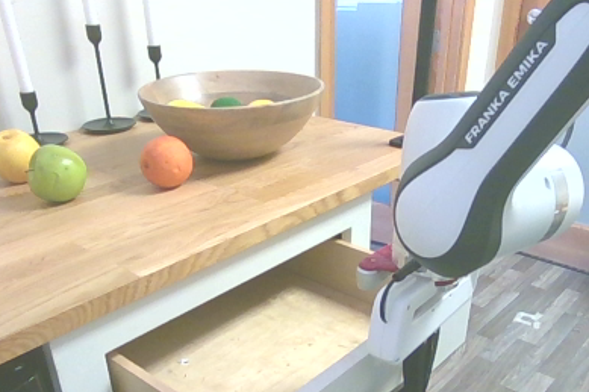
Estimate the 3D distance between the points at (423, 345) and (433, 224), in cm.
23.4
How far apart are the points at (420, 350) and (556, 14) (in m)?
0.374
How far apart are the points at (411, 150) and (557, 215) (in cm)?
14.8
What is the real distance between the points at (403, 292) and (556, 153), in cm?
18.3
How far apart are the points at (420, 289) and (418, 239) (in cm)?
13.0
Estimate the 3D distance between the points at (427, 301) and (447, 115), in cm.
19.2
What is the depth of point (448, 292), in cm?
66.1
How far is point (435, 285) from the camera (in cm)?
61.8
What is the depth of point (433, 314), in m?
0.642
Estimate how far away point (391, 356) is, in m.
0.589
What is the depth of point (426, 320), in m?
0.630
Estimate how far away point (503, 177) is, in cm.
42.3
